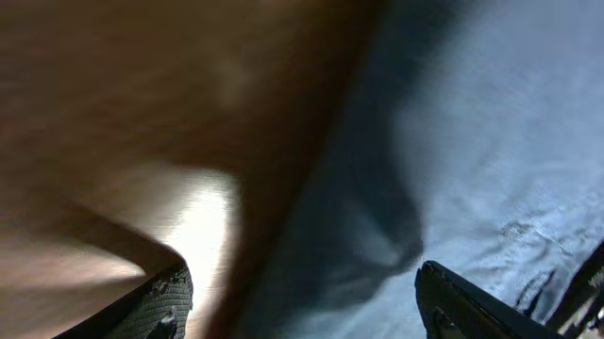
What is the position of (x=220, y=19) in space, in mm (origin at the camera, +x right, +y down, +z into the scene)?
(-20, -37, 74)

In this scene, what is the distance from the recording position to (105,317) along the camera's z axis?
6.1 cm

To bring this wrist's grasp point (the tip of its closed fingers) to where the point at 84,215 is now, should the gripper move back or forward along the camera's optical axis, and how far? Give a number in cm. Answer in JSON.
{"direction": "back", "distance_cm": 2.0}

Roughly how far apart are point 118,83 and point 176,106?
0.013 metres

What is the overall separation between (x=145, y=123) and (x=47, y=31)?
0.082ft

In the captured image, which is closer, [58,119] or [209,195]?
[58,119]

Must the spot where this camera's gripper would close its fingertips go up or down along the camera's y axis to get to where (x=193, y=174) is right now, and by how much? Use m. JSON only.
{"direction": "up", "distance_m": 0.032}

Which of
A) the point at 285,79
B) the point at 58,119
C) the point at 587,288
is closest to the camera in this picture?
the point at 58,119

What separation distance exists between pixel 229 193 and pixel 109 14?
0.053m

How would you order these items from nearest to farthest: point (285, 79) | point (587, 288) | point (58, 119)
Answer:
1. point (58, 119)
2. point (285, 79)
3. point (587, 288)

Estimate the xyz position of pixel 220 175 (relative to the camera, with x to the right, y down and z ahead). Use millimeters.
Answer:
(-24, 2, 89)

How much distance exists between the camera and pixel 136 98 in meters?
0.072

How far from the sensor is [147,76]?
0.071 meters

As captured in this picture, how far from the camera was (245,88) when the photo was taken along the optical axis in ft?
0.274

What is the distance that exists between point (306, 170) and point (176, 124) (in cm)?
4.3

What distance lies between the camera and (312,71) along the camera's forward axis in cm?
9.0

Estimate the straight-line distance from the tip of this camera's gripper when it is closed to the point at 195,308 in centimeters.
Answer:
3.9

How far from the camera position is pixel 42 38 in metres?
0.060

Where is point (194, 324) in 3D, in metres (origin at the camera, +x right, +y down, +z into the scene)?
(-0.038, 0.053, 0.105)

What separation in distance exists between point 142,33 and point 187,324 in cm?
9.0

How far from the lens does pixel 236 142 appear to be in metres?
0.088

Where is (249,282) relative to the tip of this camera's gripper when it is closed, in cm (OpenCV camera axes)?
(-1.9, 0.7, 1.5)

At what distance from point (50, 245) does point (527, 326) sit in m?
0.108

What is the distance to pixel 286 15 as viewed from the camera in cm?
8.1

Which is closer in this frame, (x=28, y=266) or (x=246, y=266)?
(x=28, y=266)

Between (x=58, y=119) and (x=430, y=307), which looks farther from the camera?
(x=430, y=307)

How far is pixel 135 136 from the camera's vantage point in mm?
75
